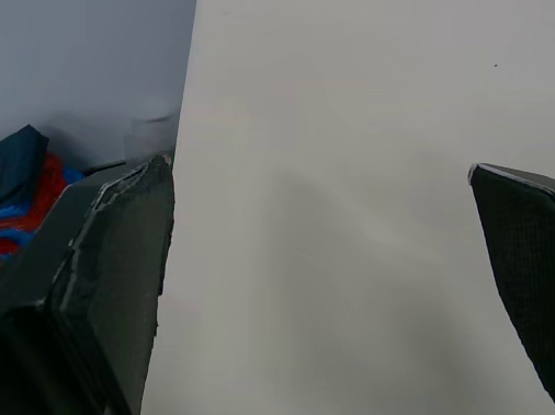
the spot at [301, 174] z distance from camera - 6.2 in
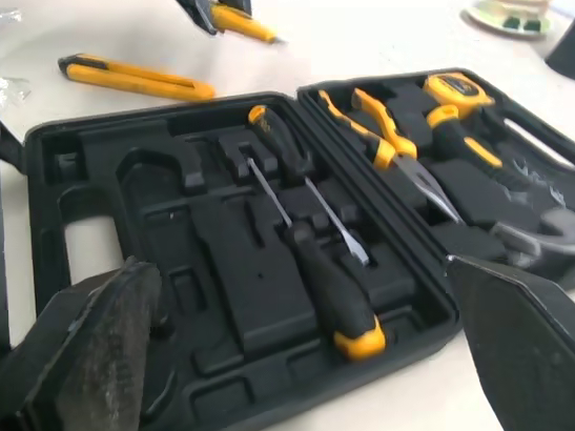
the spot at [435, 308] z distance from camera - 8.1 in
